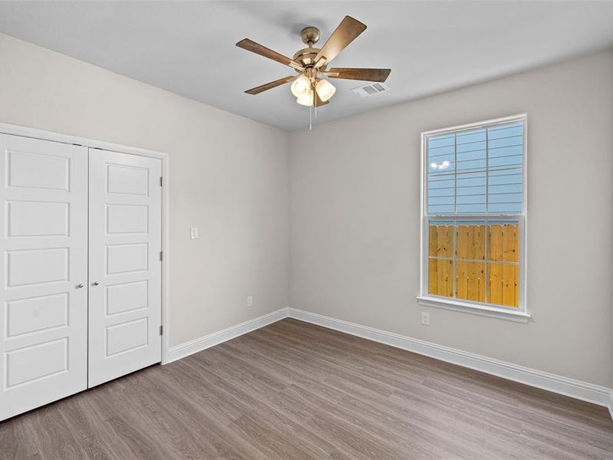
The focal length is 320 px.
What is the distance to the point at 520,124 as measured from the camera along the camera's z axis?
292 centimetres

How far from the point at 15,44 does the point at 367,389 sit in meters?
3.81

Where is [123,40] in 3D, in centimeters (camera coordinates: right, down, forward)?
(-135, -140, 229)

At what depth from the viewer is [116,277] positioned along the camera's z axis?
9.24ft

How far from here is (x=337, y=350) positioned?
3532 millimetres

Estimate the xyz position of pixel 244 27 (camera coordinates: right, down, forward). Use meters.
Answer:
(-0.43, -1.39, 2.16)

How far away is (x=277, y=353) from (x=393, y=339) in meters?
1.33

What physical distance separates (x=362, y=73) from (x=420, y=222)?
6.23 ft

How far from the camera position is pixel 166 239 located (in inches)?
124

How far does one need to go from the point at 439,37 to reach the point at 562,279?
2180 mm

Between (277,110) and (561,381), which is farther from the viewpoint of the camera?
(277,110)

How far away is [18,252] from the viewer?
2.24m

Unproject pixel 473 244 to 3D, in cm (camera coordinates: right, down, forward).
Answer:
(166, 14, 321)

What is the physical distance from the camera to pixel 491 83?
3011 millimetres

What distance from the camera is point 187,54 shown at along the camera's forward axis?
2491 millimetres

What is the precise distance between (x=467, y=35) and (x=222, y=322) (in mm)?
3610

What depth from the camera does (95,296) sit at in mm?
2673

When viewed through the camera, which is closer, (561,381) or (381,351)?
(561,381)

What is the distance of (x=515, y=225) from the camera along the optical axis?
2.97 metres

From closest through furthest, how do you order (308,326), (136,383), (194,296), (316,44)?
1. (316,44)
2. (136,383)
3. (194,296)
4. (308,326)

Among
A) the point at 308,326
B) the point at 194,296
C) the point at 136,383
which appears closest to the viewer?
the point at 136,383

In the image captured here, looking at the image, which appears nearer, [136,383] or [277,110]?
[136,383]

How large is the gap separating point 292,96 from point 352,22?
1792mm
